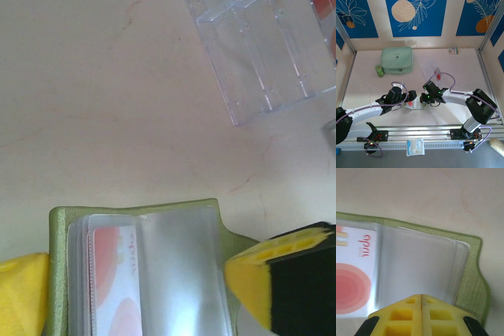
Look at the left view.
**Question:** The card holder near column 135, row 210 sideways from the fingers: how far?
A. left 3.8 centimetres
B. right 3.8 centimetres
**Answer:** A.

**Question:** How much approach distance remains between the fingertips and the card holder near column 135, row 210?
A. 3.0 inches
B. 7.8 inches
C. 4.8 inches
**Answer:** A.

